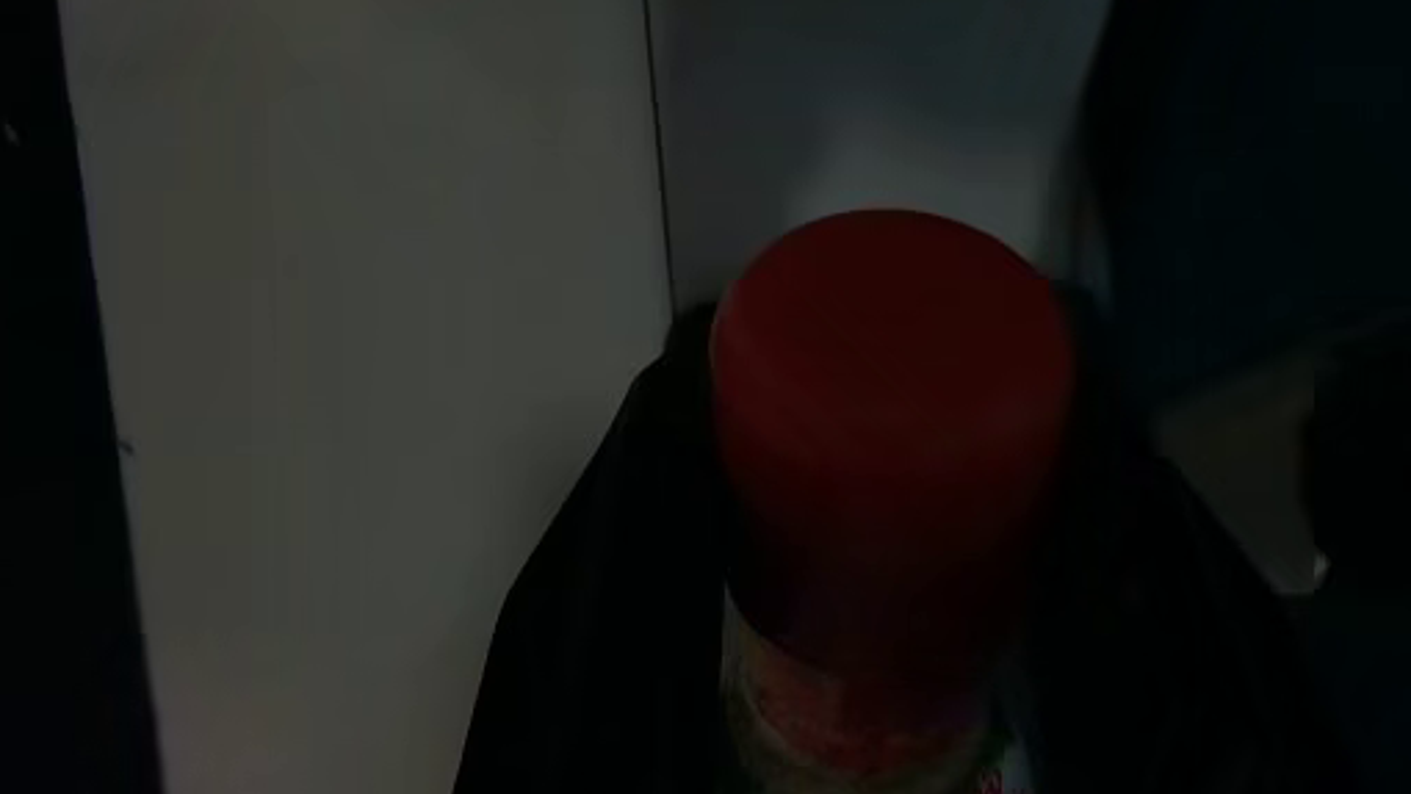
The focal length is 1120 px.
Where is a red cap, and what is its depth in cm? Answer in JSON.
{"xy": [889, 352], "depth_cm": 7.3}
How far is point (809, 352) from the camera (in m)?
0.073
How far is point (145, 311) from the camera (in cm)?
64.0
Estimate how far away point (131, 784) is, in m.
0.634
